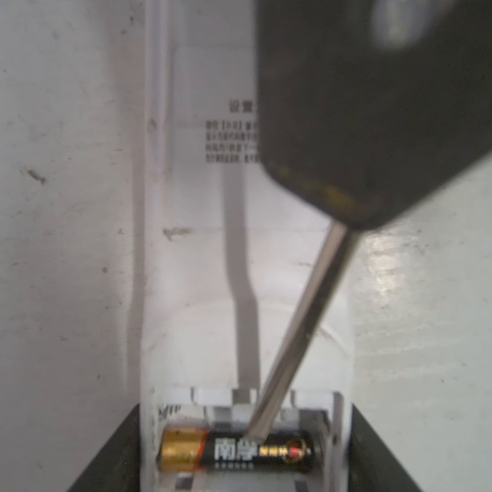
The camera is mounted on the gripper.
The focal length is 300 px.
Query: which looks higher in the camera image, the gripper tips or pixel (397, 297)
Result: Pixel (397, 297)
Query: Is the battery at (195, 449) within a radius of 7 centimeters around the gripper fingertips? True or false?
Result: True
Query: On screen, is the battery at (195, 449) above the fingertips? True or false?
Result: False
